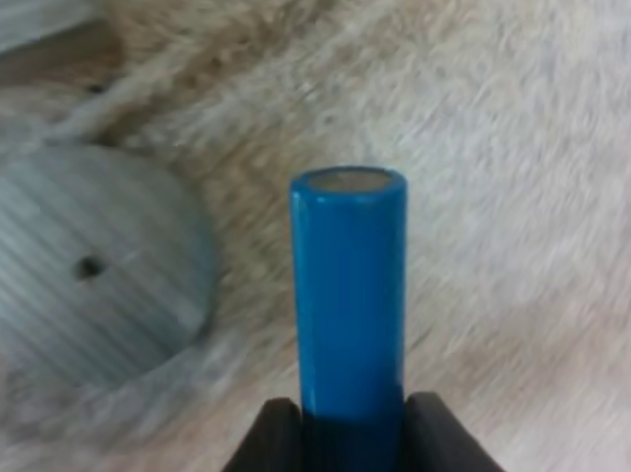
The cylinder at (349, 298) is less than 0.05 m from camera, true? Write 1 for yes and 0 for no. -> 0
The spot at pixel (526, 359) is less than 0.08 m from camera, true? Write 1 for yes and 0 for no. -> 0
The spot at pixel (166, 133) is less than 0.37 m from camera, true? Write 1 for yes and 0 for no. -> 1
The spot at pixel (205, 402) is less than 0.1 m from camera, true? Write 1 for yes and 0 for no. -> 0
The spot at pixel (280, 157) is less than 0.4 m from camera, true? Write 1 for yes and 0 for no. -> 1
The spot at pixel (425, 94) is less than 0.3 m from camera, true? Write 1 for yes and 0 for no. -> 1
